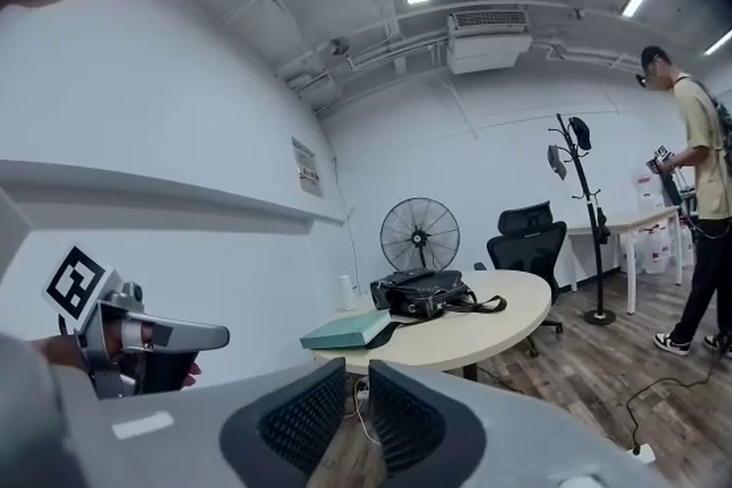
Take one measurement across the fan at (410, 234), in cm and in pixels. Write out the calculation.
Physical span ≈ 76.1 cm
Edges: (380, 234), (458, 234)
Apparent span = 458 - 380 = 78 px
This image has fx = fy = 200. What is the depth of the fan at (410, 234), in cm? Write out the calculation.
Distance = focal length * physical span / apparent span = 200 * 76.1 / 78 = 195.1 cm
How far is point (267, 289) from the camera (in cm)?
121.9
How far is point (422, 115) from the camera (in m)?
2.010
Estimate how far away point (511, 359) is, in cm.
116.6
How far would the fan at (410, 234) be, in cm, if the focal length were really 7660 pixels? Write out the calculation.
Distance = focal length * physical span / apparent span = 7660 * 76.1 / 78 = 7473.4 cm
